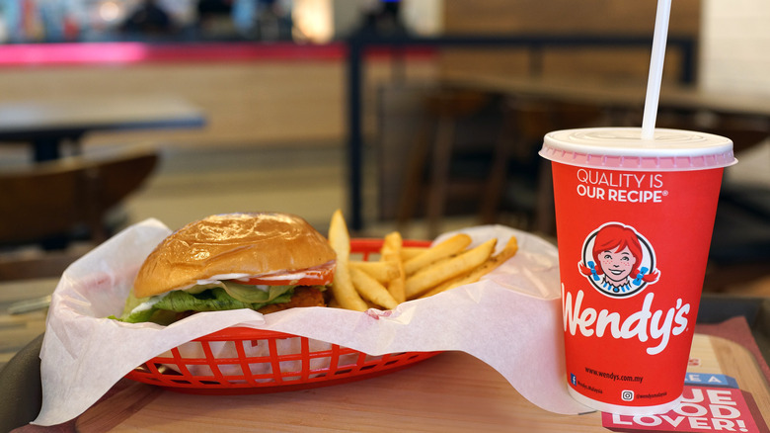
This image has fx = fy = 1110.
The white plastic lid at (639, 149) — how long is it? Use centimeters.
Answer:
Tip to tip, the white plastic lid at (639, 149) measures about 9.1 cm.
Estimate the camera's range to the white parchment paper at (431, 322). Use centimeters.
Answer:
Measured from the camera, the white parchment paper at (431, 322) is 56.3 cm away.
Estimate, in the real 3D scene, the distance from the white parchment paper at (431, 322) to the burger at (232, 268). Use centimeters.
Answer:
distance from the white parchment paper at (431, 322) to the burger at (232, 268) is roughly 10.6 cm
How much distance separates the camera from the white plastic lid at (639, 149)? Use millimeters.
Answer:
The camera is separated from the white plastic lid at (639, 149) by 514 mm.
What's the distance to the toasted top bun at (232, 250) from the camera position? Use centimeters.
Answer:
The toasted top bun at (232, 250) lies at roughly 57.8 cm from the camera.
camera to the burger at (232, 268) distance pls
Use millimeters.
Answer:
The depth of the burger at (232, 268) is 571 mm.
